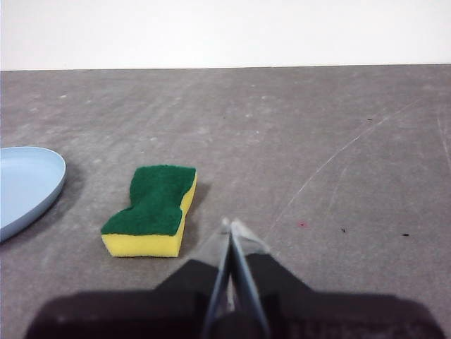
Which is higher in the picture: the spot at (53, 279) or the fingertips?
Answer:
In the picture, the fingertips appear higher than the spot at (53, 279).
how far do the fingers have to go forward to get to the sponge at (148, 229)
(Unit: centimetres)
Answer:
The sponge at (148, 229) is 11.5 cm ahead.
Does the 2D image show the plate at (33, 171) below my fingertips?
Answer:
No.
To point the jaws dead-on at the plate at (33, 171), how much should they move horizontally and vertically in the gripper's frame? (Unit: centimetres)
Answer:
The sideways and vertical offset from the gripper's axis to the plate at (33, 171) is 24.9 cm to the left and 7.7 cm down.
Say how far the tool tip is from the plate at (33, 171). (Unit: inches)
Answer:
14.5 in, roughly.
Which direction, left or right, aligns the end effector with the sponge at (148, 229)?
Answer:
Left.
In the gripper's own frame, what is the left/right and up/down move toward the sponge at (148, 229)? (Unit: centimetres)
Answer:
It's 6.9 cm to the left and 7.1 cm down in the gripper's frame.
